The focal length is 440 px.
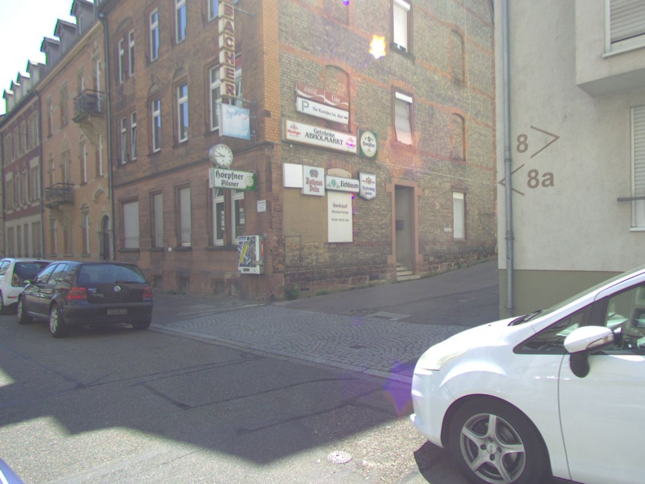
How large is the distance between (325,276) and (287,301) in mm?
1636

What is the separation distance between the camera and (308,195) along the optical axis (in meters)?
13.0

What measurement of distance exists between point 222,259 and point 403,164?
736cm

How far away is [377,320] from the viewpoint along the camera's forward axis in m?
9.38

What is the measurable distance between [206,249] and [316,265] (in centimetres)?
365

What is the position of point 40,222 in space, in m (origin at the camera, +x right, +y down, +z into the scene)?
(-18.01, -1.22, 29.68)

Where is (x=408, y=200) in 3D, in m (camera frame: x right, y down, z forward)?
(3.35, -1.55, 17.06)

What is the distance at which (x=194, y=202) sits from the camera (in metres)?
15.0

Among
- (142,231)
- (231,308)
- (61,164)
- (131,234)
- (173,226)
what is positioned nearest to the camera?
(231,308)

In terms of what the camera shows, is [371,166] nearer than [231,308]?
No

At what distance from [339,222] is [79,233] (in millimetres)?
16578

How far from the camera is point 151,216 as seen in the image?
1771 cm

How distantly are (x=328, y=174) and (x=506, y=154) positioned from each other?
7.06 metres

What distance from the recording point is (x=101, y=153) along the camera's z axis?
71.6ft

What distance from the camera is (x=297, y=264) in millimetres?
12777

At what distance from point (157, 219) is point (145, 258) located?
1.61m

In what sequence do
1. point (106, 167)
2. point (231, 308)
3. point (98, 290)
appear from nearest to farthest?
point (98, 290) → point (231, 308) → point (106, 167)

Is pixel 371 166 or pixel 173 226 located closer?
pixel 371 166

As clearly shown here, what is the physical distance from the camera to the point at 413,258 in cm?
1676

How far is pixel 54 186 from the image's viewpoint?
1079 inches

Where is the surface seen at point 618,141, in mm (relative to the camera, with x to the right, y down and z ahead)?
(4198, -1377, 6062)

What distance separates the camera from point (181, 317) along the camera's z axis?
1107cm

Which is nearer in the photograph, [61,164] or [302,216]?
[302,216]
